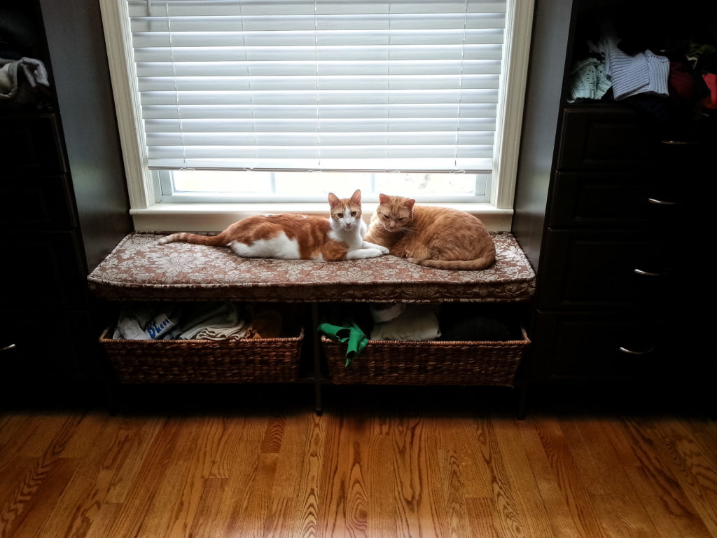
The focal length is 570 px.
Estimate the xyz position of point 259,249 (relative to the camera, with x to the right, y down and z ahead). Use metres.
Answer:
(-0.34, -0.07, 1.93)

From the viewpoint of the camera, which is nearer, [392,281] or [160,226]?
[392,281]

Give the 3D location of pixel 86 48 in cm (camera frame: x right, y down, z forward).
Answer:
(-86, -70, 179)

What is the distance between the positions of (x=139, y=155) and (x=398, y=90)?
0.97m

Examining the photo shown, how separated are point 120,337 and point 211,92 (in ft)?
3.00

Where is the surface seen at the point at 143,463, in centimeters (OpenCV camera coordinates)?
(-69, 63, 183)

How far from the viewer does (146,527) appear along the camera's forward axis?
5.25 ft

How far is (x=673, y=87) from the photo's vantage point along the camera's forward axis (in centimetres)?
154

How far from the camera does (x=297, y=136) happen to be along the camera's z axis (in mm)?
2090

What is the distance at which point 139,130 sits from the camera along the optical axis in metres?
2.07

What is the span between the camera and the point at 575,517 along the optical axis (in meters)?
1.63

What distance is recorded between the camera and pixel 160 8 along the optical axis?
1.92m

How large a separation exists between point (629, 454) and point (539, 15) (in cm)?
144

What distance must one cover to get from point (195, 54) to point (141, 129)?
1.14 ft

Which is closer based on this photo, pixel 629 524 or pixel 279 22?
pixel 629 524

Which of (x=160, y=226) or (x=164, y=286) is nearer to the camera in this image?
(x=164, y=286)

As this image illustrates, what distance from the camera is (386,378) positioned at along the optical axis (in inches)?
75.8

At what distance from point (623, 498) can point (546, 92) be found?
4.06 feet

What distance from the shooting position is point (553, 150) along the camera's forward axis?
1.64 metres

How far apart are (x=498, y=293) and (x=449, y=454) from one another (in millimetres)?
555

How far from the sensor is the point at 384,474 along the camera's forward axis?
1781mm
